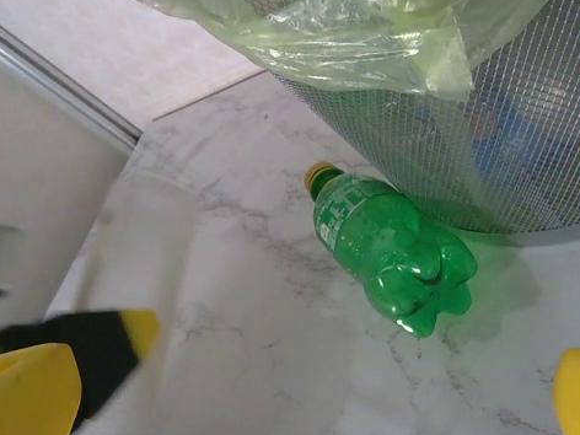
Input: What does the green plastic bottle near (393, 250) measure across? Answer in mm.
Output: 58 millimeters
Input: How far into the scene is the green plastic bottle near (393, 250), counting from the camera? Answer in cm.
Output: 27 centimeters
